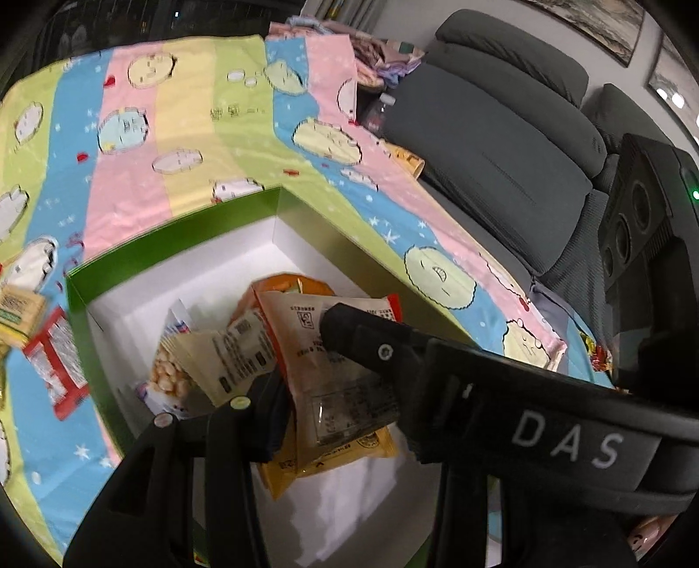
Query: Which is further off, point (345, 157) or point (124, 306)?
Result: point (345, 157)
Query: So how far away from us is point (471, 214) in this picture?
Result: roughly 0.589m
Query: From the camera's point of view, which is nearer: point (155, 306) or point (552, 251)?
Result: point (155, 306)
